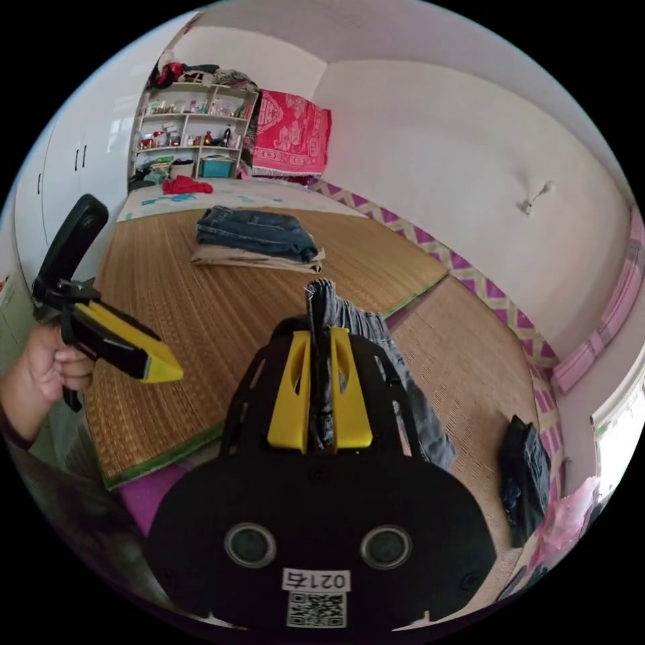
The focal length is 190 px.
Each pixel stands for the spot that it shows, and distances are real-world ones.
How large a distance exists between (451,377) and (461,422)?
0.182 meters

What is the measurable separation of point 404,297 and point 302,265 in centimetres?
49.2

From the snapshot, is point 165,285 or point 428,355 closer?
point 165,285

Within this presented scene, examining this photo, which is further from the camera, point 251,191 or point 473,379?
point 251,191

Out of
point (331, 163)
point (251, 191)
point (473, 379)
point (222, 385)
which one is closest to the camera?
point (222, 385)

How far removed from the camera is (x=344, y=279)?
74.2cm

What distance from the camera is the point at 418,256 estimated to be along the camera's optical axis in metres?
1.455

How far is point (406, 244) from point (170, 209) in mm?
1834

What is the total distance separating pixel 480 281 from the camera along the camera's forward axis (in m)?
1.455

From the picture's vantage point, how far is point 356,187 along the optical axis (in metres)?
1.954

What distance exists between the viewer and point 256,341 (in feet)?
1.340

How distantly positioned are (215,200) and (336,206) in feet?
4.122

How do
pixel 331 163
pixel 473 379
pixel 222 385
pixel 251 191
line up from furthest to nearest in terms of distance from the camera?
pixel 331 163, pixel 251 191, pixel 473 379, pixel 222 385

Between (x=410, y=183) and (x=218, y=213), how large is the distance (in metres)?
1.933

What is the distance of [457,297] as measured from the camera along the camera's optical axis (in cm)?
116.9

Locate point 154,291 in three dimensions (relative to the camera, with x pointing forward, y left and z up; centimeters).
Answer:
(39.4, 46.8, 10.0)

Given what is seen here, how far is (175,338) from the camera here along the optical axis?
13.49 inches

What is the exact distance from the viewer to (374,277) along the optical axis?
860 mm

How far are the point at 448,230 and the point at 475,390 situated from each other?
5.340 ft

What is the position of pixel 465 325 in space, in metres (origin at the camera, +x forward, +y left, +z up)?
(0.914, -0.789, 0.013)

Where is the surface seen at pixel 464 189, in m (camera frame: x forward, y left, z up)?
(1.219, -1.292, 1.288)

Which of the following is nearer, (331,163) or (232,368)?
(232,368)

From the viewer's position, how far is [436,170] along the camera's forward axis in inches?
51.43
